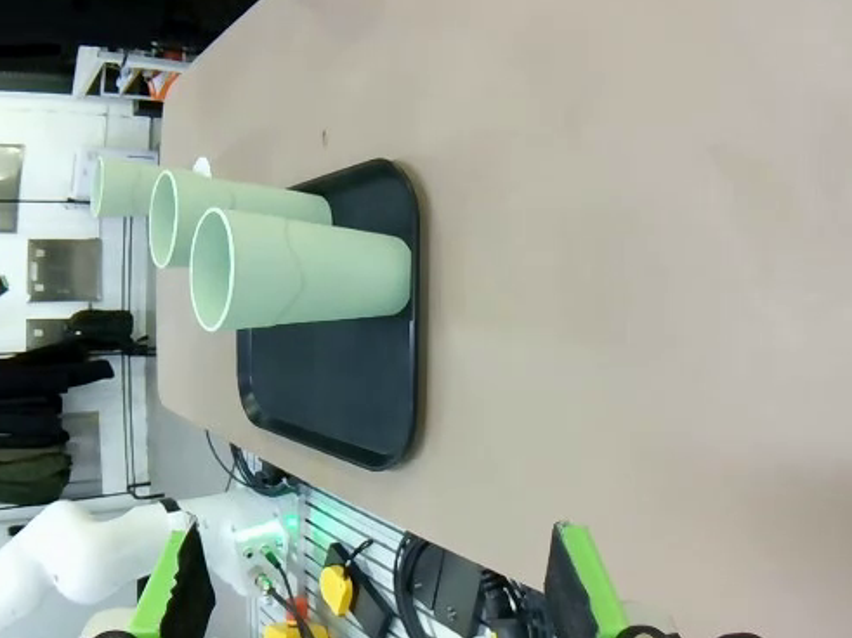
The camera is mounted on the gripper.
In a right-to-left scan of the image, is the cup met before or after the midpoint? after
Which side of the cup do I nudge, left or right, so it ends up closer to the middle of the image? left
